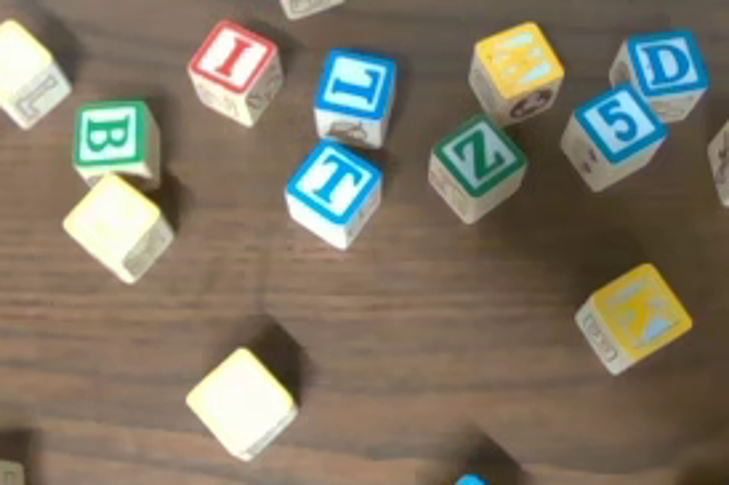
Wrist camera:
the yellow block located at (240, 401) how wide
33 mm
